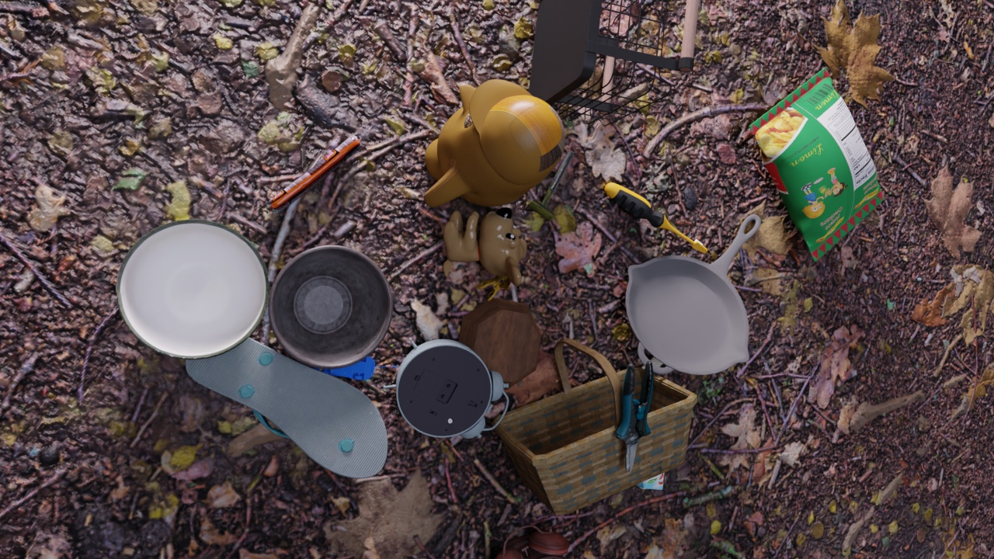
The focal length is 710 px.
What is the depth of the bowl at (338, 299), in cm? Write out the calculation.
Endpoints: (330, 245), (330, 368)
Real span ≈ 15.0 cm
Span in pixels = 368 - 245 = 123 px
Distance = focal length · real span / span in pixels = 710 · 15.0 / 123 = 86.6 cm
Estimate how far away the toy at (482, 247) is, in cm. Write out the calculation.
Endpoints: (444, 246), (526, 246)
Real span ≈ 10.9 cm
Span in pixels = 526 - 444 = 82 px
Distance = focal length · real span / span in pixels = 710 · 10.9 / 82 = 94.4 cm
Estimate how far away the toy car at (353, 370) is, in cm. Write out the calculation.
Endpoints: (322, 372), (373, 358)
Real span ≈ 6.8 cm
Span in pixels = √((373 - 322)² + (372 - 358)²) = 53 px
Distance = focal length · real span / span in pixels = 710 · 6.8 / 53 = 91.1 cm
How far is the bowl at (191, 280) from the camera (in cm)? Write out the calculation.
Endpoints: (117, 289), (267, 289)
Real span ≈ 16.8 cm
Span in pixels = 267 - 117 = 150 px
Distance = focal length · real span / span in pixels = 710 · 16.8 / 150 = 79.5 cm
